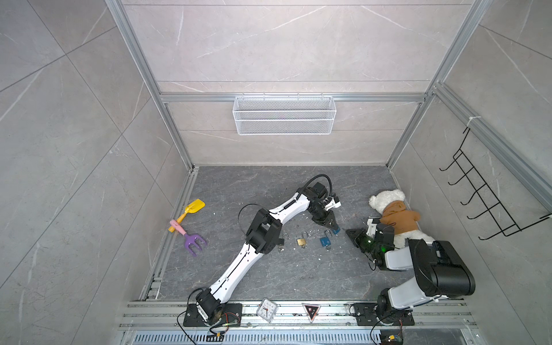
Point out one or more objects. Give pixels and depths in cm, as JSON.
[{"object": "white wire mesh basket", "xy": [249, 118], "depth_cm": 95.5}, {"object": "red triangle warning sign", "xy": [312, 310], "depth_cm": 75.3}, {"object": "small white clock", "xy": [266, 310], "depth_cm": 74.5}, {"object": "black wire hook rack", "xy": [508, 226], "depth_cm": 59.2}, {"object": "yellow toy shovel", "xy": [198, 205], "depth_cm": 106.0}]
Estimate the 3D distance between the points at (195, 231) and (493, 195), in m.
1.114
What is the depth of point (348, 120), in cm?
104.7
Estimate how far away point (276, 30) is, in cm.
75.2
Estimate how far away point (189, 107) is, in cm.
98.8
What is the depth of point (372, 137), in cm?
112.9
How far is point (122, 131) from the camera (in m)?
0.744
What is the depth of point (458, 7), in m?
0.711
